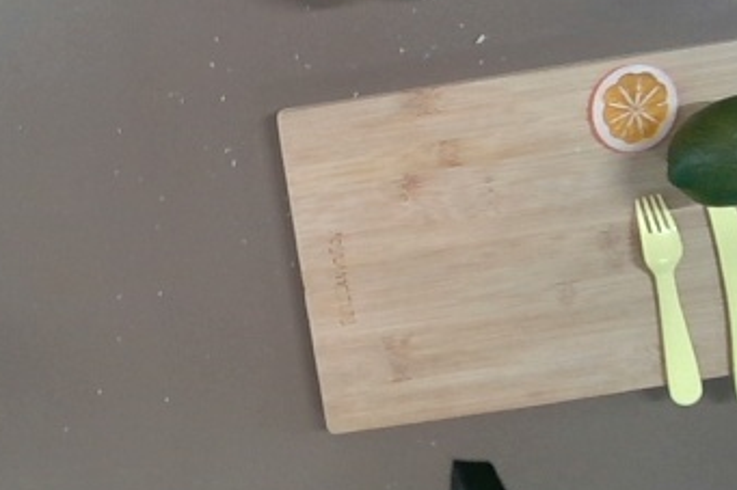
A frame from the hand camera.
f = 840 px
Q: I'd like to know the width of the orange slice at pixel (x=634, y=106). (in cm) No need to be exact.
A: 6
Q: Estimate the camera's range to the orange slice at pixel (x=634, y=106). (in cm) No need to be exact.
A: 54
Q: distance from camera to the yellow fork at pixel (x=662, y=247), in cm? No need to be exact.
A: 56
